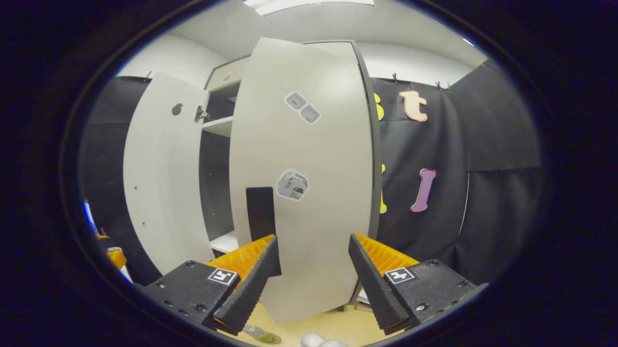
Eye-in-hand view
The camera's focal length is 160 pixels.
How far away does the point at (366, 224) sit from the point where this was shot? Tell me briefly. Answer: 11 inches from the camera.
Camera distance of the point at (205, 92)? Tell me briefly. Answer: Depth: 14 inches.
What is the distance between the camera and the point at (306, 159)? Tell me briefly. Answer: 11 inches from the camera.
which one closer to camera, the point at (225, 246) or the point at (401, 197)? Tell me briefly. Answer: The point at (225, 246), it seems.
quick check: the point at (430, 149) or the point at (320, 221) closer to cam? Answer in a sentence. Answer: It looks like the point at (320, 221) is nearer.
